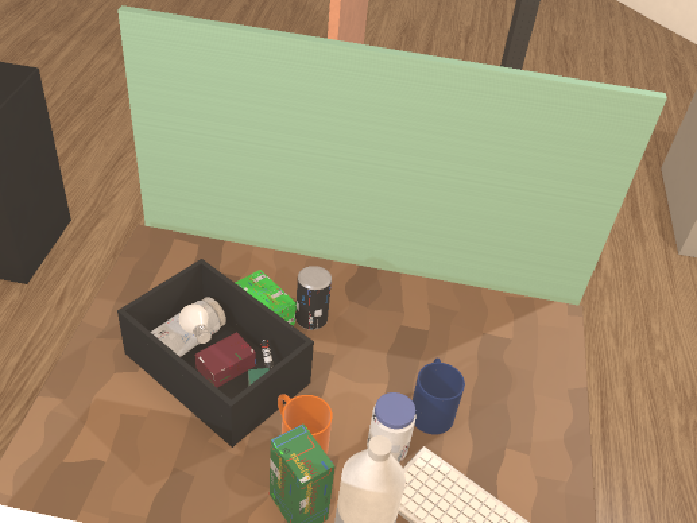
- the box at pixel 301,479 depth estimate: 1.1 m
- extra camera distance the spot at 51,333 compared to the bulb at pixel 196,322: 0.9 m
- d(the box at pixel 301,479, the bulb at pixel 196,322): 0.4 m
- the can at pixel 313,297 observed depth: 1.5 m
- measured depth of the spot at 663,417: 2.3 m
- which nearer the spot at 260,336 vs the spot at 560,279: the spot at 260,336
